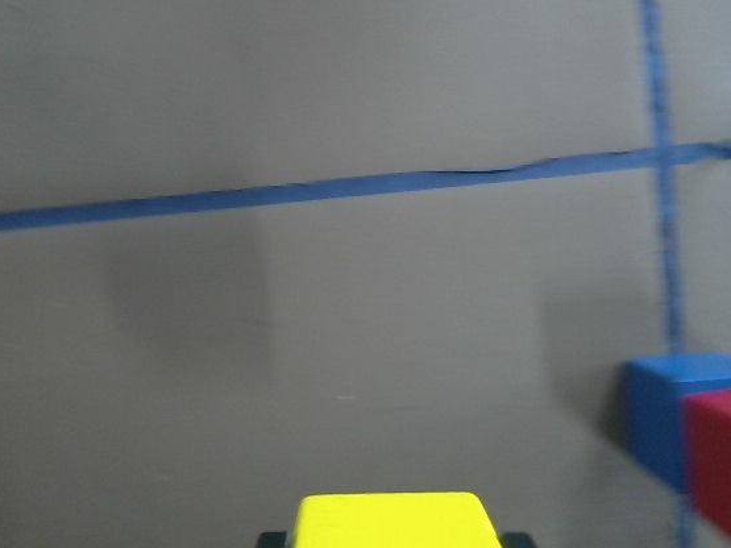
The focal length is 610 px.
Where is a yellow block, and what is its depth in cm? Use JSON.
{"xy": [358, 520], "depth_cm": 13.5}
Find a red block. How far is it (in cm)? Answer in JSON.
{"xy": [727, 422], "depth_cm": 23.6}
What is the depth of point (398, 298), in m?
0.309
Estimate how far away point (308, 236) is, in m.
0.309
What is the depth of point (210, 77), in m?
0.311
